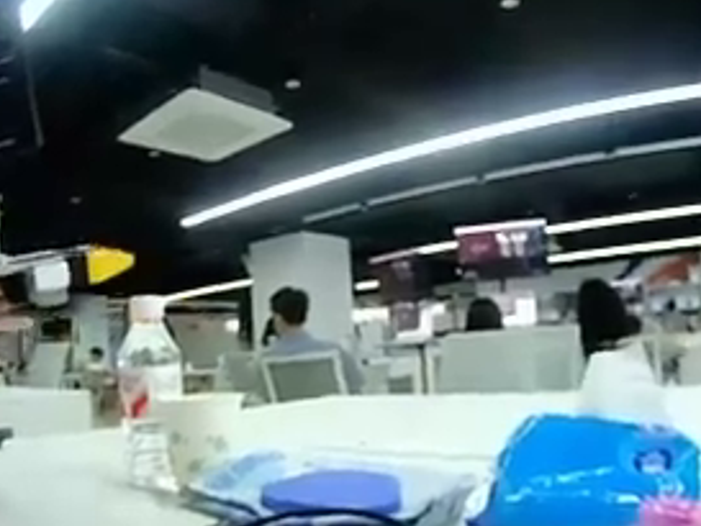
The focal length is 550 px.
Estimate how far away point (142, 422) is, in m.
0.473
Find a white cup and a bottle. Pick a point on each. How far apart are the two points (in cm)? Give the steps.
White cup: at (199, 419), depth ≈ 43.5 cm
Bottle: at (147, 360), depth ≈ 48.7 cm
Offset in the image plane ≈ 7.4 cm
Depth offset = 48.7 - 43.5 = 5.2 cm
Distance = sqrt(offset in the image plane^2 + depth offset^2) = sqrt(7.4^2 + 5.2^2) = 9.0 cm
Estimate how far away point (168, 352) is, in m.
0.504
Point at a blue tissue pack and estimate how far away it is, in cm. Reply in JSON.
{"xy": [599, 493], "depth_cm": 22.1}
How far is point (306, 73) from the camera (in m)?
3.686
